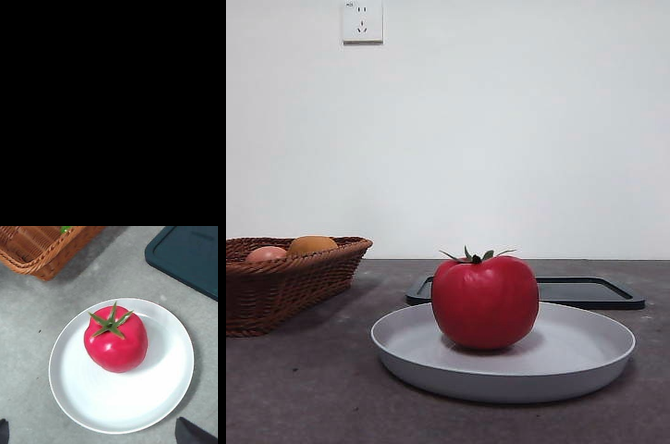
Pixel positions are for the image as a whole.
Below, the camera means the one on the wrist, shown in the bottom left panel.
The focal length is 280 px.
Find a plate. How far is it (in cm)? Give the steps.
Location: (93, 398)
Edges: (48, 366), (193, 366)
Size in the image = 193 - 48 = 145 px
Physical size: about 18.5 cm
Depth = focal length * physical size / size in the image = 280 * 18.5 / 145 = 35.7 cm
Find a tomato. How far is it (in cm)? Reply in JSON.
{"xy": [116, 338], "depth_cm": 31.5}
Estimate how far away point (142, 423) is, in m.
0.325
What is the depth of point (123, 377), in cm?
36.1
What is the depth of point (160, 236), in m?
0.430
